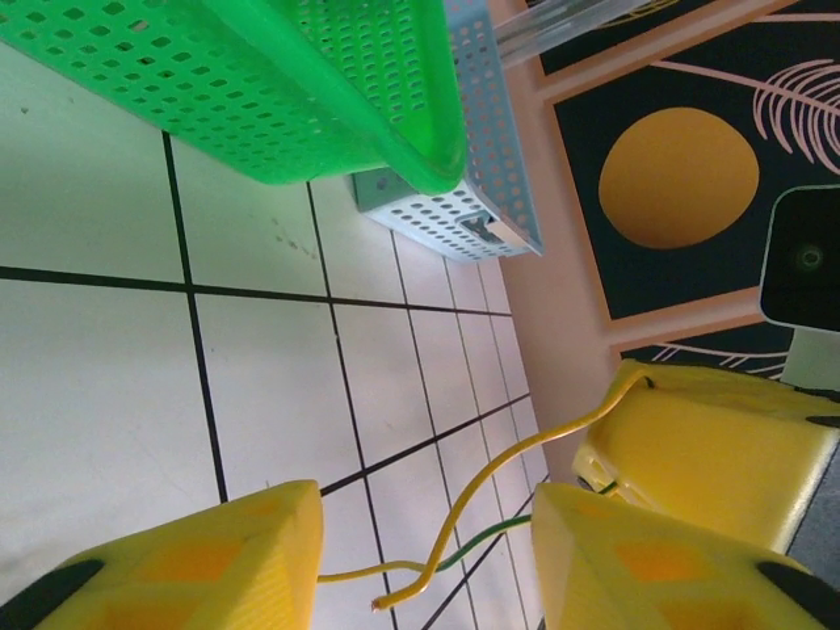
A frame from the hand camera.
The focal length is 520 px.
Q: If the goal is to get the green basket near (269, 101) nearer the photo's vertical midline, should I tap its right or left side?
A: Left.
Q: Which way should the green basket near (269, 101) slide to reach the nearer side edge of the photo, left or right?
A: Left.
